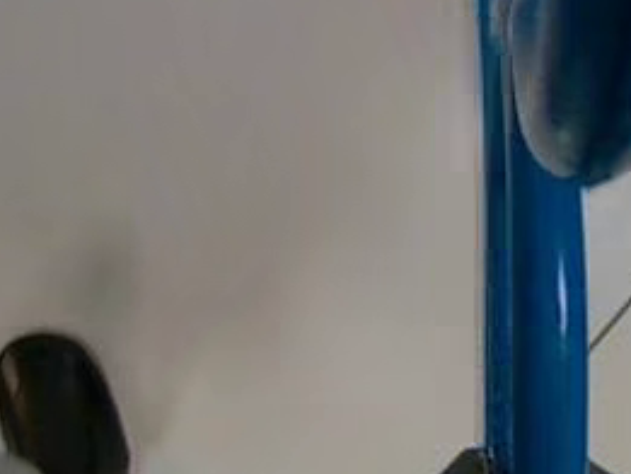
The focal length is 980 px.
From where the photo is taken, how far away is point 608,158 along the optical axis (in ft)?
0.21

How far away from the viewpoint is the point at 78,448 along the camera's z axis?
0.56m

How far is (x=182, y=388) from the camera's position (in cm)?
61.0

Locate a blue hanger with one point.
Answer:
(533, 315)

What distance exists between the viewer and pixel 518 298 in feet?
0.26

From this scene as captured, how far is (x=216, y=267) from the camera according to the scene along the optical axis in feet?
2.01

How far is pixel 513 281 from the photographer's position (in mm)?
80
